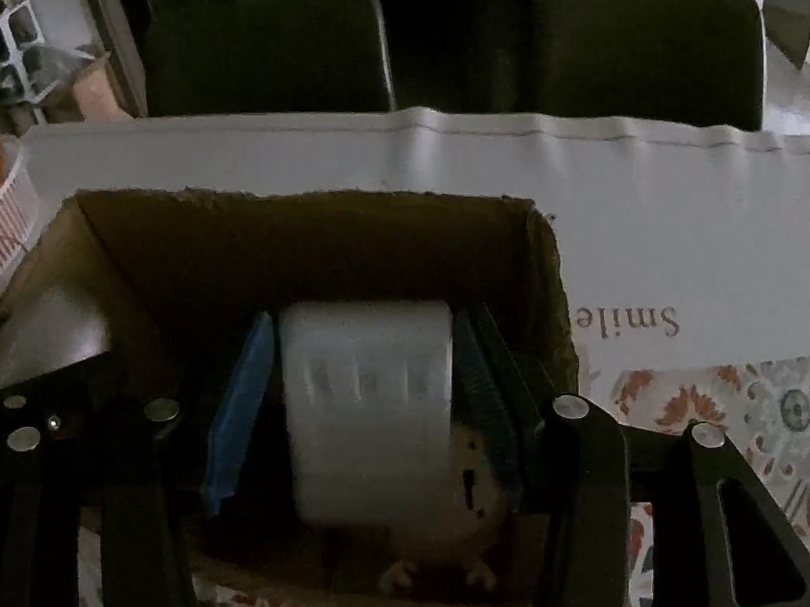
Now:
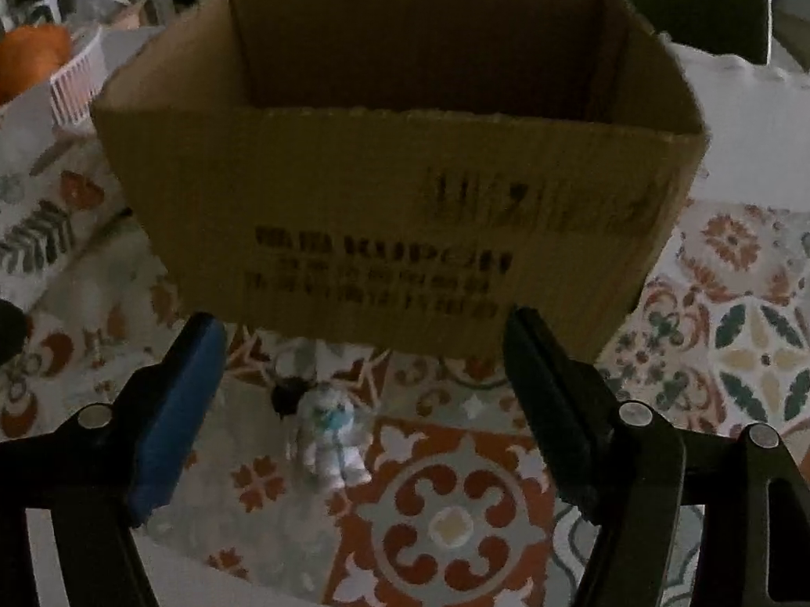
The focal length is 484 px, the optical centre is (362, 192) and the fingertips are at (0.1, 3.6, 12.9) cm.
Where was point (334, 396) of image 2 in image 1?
out of view
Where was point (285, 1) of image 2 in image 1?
[140, 219]
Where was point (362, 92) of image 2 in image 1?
[249, 306]
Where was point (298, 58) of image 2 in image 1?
[173, 272]
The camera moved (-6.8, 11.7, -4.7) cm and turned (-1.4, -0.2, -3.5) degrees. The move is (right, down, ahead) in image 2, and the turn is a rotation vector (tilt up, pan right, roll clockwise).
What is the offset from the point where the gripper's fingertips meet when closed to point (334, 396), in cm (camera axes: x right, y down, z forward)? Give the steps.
Match in image 1: out of view, so can't triangulate
Depth ≈ 20.5 cm
Right of the camera ≈ -1.3 cm
Down from the camera ≈ 9.3 cm
From the fingertips = (right, down, depth) - fingertips = (-1.3, 9.3, 20.5) - (0.1, 3.6, 12.9) = (-1.4, 5.7, 7.6) cm
Between the fingers? no
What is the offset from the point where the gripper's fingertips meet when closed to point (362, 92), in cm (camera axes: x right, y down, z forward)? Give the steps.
Match in image 1: (249, 306)
Lens distortion: small
Corrected for the turn = (249, 306) rotated by (1.4, 0.2, 3.5) degrees = (245, 287)
Parallax in y = 287 - 92 = 195 px
Pixels from centre = 287 - 192 = 95 px
Depth = (focal length × move down - pixels from centre × move ahead) / parallax = (484 × 11.7 - 95 × (-4.7)) / 195 = (5662.8 - (-446.5)) / 195 = 6109.3 / 195 = 31.3 cm
Right of the camera = (x - centre x) × depth / focal length = (362 - 362) × 31.3 / 484 = 0.0 cm
Down from the camera = (y - centre y) × depth / focal length = (92 - 192) × 31.3 / 484 = -6.5 cm
From the fingertips = (right, down, depth) - fingertips = (0.0, -6.5, 31.3) - (0.1, 3.6, 12.9) = (-0.1, -10.1, 18.4) cm
Between the fingers? no
